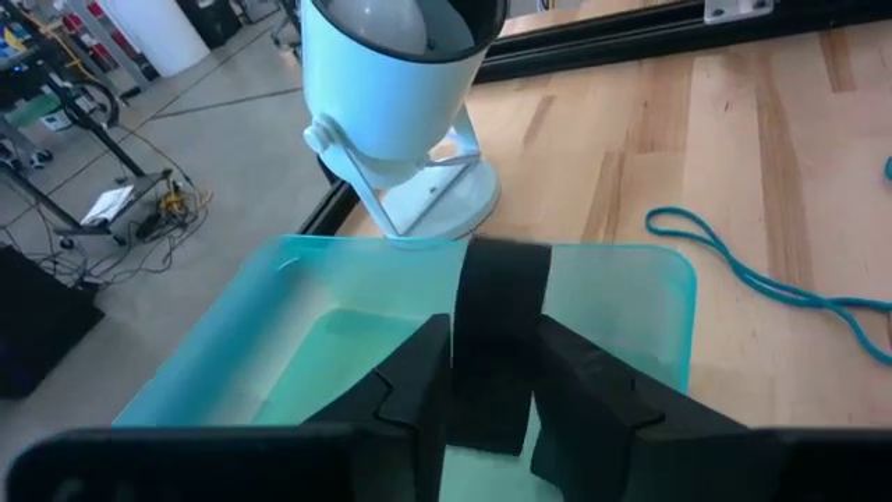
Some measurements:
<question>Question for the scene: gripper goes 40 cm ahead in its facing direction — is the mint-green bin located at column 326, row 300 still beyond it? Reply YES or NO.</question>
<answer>NO</answer>
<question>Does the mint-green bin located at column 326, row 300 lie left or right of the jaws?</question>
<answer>left</answer>
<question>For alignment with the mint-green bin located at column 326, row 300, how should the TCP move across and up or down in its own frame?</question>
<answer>9.9 cm to the left and 8.6 cm down</answer>
